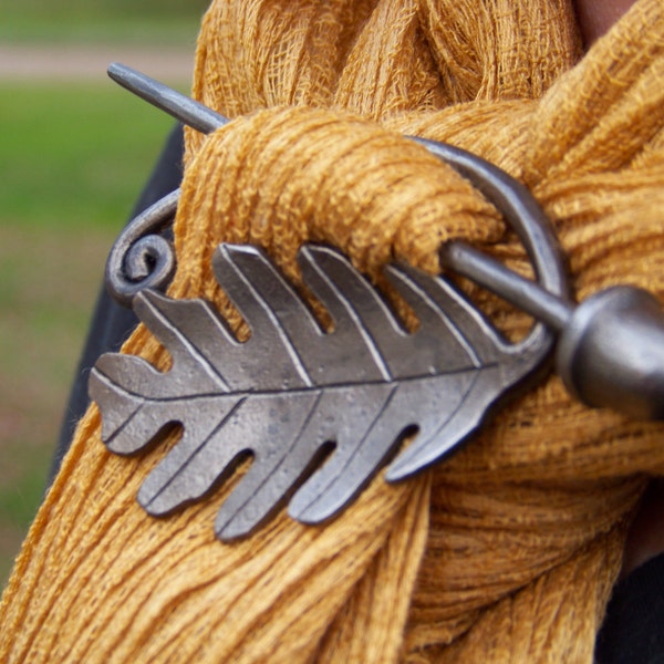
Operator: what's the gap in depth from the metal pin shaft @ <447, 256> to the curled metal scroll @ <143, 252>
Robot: 4.8 cm
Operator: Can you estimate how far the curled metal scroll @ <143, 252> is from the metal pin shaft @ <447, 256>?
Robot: 6.9 cm
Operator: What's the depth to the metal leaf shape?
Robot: 22.8 cm
